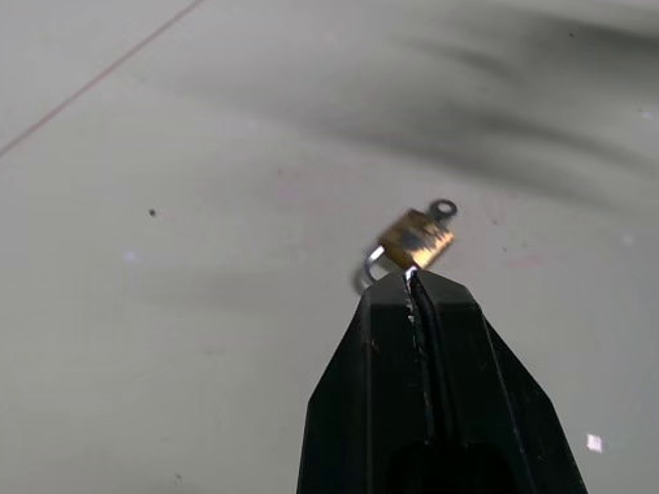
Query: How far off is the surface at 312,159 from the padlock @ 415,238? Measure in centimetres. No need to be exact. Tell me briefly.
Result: Straight-line distance, the padlock @ 415,238 to the surface at 312,159: 7 cm.
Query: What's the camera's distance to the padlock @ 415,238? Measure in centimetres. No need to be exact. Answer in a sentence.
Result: The distance between the lens and the padlock @ 415,238 is 21 cm.
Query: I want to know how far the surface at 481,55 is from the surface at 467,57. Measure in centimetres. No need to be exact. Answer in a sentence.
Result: The real-world distance between the surface at 481,55 and the surface at 467,57 is approximately 1 cm.
